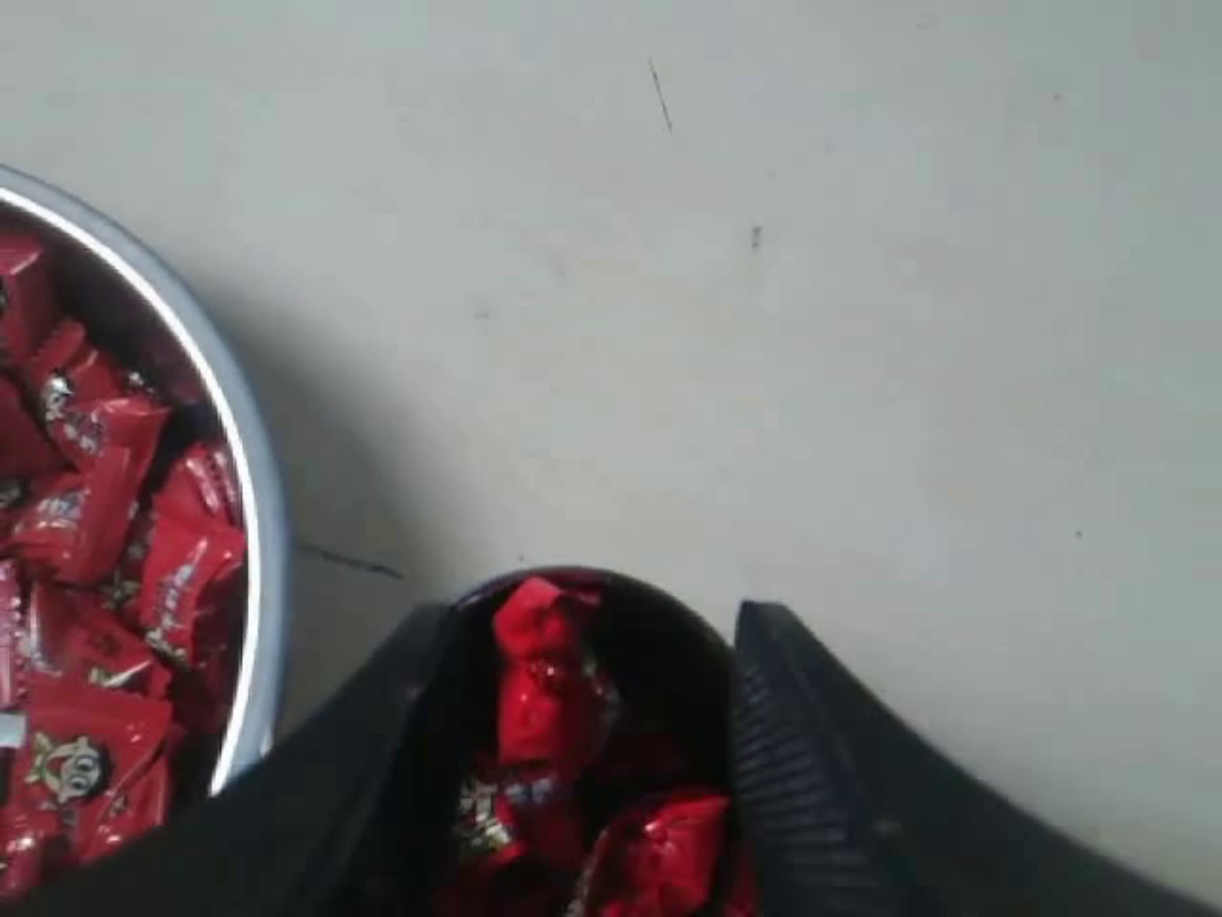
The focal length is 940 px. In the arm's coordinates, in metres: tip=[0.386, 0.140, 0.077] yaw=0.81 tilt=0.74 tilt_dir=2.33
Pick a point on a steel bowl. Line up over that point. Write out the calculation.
Steel bowl: pixel (117, 287)
Going straight down, the gripper lands at: (592, 688)
Gap right in the picture ≈ -0.105 m
Gap up in the picture ≈ 0.090 m
Picture right, in the arm's axes = (cos(yaw), sin(yaw)) = (cos(0.81), sin(0.81)) = (0.689, 0.724)
Picture up, in the arm's axes = (-sin(yaw), cos(yaw)) = (-0.724, 0.689)
Move = gap right * picture right + gap up * picture up = -0.105 * (0.689, 0.724) + 0.090 * (-0.724, 0.689) = (-0.138, -0.014) m
Goal = tip + move = (0.386, 0.140) + (-0.138, -0.014) = (0.248, 0.126) m
Distance to move = sqrt((-0.138)^2 + (-0.014)^2) = 0.139 m
Already lined up (within 0.02 m)? 0.139 >= 0.02, so no
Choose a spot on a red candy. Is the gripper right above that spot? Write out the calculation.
Red candy: pixel (31, 285)
Going straight down, the gripper lands at: (592, 688)
Gap right in the picture ≈ -0.126 m
Gap up in the picture ≈ 0.092 m
Picture right, in the arm's axes = (cos(yaw), sin(yaw)) = (cos(0.81), sin(0.81)) = (0.689, 0.724)
Picture up, in the arm's axes = (-sin(yaw), cos(yaw)) = (-0.724, 0.689)
Move = gap right * picture right + gap up * picture up = -0.126 * (0.689, 0.724) + 0.092 * (-0.724, 0.689) = (-0.153, -0.028) m
Goal = tip + move = (0.386, 0.140) + (-0.153, -0.028) = (0.233, 0.112) m
Distance to move = sqrt((-0.153)^2 + (-0.028)^2) = 0.156 m
Lined up (within 0.02 m)? 0.156 >= 0.02, so no
